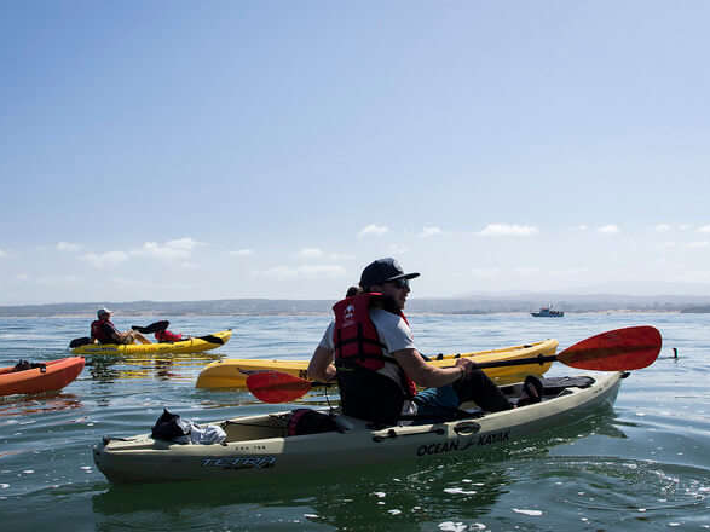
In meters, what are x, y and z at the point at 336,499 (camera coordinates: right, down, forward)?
(-0.14, 1.81, 4.39)

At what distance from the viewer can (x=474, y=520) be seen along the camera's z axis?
160 inches

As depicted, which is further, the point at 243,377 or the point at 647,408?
the point at 243,377

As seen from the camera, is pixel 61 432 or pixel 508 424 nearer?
pixel 508 424

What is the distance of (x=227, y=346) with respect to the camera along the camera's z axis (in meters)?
24.6

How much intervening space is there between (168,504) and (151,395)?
6.23m

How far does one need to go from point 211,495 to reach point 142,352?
1284 centimetres

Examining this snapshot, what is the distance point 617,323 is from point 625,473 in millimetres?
55459

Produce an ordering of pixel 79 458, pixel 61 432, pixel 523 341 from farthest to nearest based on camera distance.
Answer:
pixel 523 341
pixel 61 432
pixel 79 458

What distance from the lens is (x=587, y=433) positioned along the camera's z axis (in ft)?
21.7

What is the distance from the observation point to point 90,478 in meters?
4.94

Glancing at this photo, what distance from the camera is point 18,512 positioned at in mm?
4134

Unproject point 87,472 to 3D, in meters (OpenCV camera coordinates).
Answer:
(-2.46, 1.90, 5.13)

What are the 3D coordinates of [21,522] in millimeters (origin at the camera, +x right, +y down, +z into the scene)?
(-2364, 1822, 3940)

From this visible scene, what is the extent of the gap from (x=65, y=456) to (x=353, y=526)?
3455 millimetres

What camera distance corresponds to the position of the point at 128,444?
4547 mm

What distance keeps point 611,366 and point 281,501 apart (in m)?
4.36

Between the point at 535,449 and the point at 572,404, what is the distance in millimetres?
1192

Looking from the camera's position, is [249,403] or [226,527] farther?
[249,403]

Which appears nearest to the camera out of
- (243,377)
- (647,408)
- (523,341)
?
(647,408)

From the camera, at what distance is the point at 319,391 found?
412 inches

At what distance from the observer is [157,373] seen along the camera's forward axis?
13.6 metres

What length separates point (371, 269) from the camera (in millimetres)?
4806
